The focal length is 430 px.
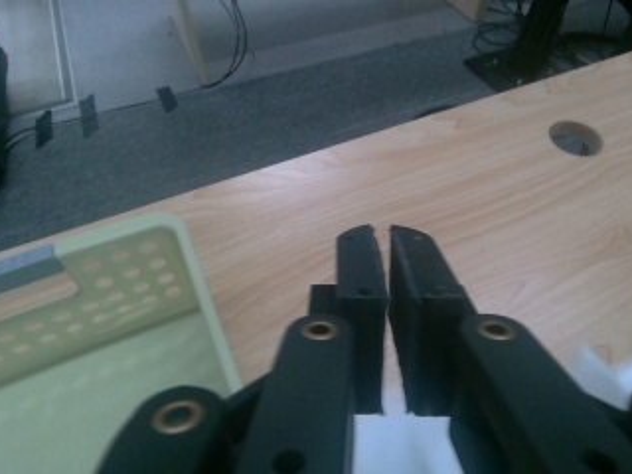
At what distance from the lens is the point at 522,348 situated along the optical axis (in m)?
0.07

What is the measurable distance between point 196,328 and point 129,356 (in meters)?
0.04

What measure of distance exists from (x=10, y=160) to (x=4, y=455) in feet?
4.58

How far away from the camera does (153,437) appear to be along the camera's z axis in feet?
0.17

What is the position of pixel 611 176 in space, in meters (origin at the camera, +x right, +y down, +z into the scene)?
(0.257, -0.053, 0.355)

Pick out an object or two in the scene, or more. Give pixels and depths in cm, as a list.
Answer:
- basket (74, 297): 25.0 cm

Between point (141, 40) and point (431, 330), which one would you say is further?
point (141, 40)

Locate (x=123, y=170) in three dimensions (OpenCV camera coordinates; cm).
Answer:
(-57.5, -19.9, 132.1)

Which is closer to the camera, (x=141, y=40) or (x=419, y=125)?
(x=419, y=125)

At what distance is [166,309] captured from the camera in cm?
28.7

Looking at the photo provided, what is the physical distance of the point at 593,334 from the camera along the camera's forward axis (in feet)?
0.89

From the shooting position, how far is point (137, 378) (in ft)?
0.89

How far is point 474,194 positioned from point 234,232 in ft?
0.65

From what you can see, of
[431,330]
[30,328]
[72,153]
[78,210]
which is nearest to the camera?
[431,330]

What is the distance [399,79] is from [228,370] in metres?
1.53

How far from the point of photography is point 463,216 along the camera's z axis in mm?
335

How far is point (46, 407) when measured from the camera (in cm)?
26.1

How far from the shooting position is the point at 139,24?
1.84 metres
